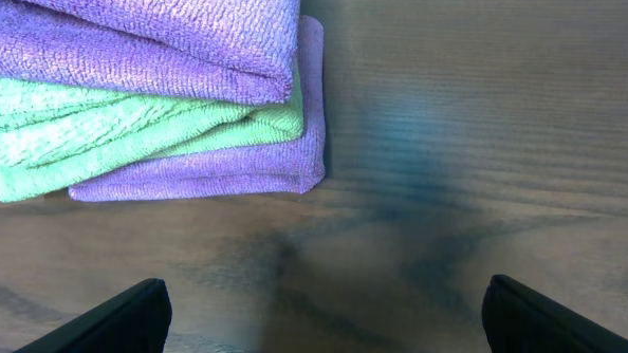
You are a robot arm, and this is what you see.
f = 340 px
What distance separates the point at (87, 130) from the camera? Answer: About 15.2 cm
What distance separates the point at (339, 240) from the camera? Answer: About 18.4 cm
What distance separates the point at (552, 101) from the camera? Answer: About 21.4 cm
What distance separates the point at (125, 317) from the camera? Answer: About 7.8 cm
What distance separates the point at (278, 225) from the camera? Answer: About 19.0 cm
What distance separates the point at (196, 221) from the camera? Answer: About 19.4 cm
